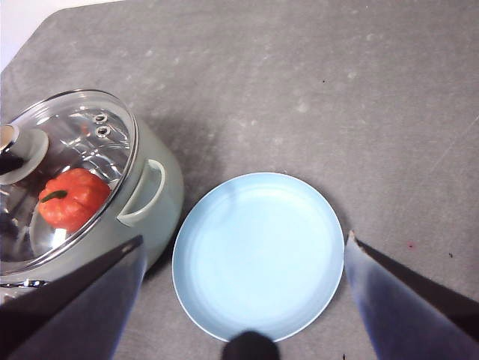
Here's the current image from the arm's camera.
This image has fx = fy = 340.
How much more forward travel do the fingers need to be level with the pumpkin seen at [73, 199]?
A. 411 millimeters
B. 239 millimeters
B.
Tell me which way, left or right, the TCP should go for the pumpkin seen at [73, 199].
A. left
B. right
A.
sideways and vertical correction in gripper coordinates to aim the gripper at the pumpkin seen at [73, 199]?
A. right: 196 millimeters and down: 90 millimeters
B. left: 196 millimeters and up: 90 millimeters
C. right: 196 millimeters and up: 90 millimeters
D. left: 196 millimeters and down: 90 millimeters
D.
